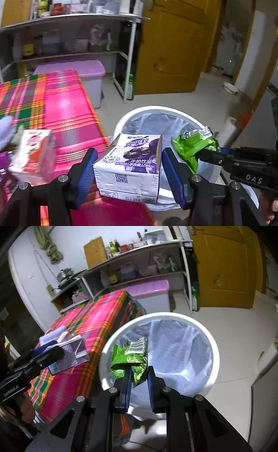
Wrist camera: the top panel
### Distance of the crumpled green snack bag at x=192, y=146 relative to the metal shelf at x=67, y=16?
92.0 centimeters

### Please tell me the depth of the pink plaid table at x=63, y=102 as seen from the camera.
28.5 centimeters

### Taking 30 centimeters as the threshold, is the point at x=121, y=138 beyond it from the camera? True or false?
false

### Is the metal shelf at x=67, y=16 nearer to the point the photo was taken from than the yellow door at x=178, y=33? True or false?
true

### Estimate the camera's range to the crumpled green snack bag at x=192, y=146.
18.9 centimeters

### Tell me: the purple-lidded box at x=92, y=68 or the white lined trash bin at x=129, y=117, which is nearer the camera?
the white lined trash bin

